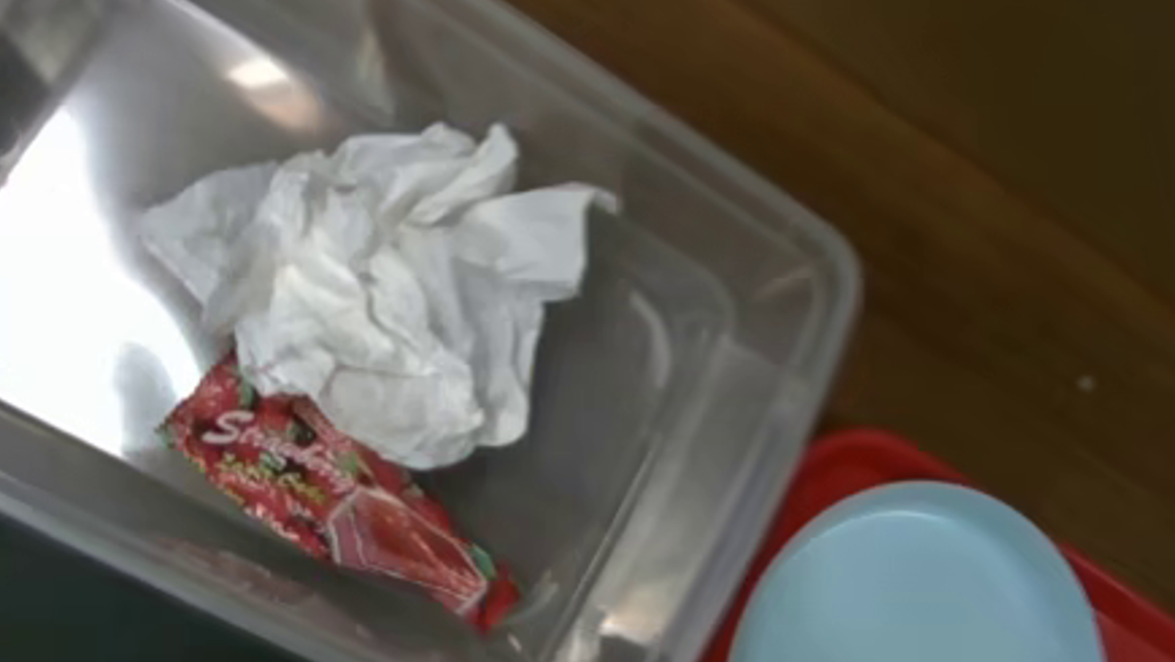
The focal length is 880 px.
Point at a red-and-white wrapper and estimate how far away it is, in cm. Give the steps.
Position in the image: (306, 482)
Opposite edges: (193, 395), (498, 615)
Apparent size = √((498 - 193)² + (615 - 395)²) = 376 px
Physical size ≈ 13.1 cm
Distance from the camera = focal length × physical size / apparent size = 880 × 13.1 / 376 = 30.7 cm
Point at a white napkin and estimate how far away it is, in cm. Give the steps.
Position in the image: (366, 258)
Opposite edges: (216, 173), (537, 341)
Apparent size = √((537 - 216)² + (341 - 173)²) = 362 px
Physical size ≈ 12.3 cm
Distance from the camera = focal length × physical size / apparent size = 880 × 12.3 / 362 = 29.9 cm
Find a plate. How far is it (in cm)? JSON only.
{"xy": [919, 595], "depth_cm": 37.9}
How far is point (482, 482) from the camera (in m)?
0.34
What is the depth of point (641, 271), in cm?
35.8
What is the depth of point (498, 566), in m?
0.32
